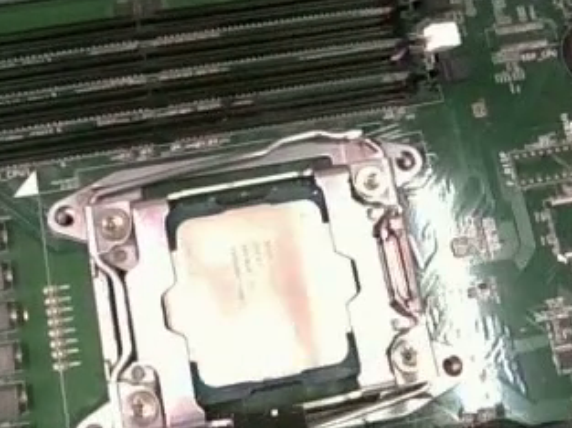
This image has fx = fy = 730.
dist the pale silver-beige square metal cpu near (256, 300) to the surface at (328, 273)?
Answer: roughly 20 mm
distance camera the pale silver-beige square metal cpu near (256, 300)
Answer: roughly 186 mm
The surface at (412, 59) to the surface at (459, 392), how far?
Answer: roughly 90 mm
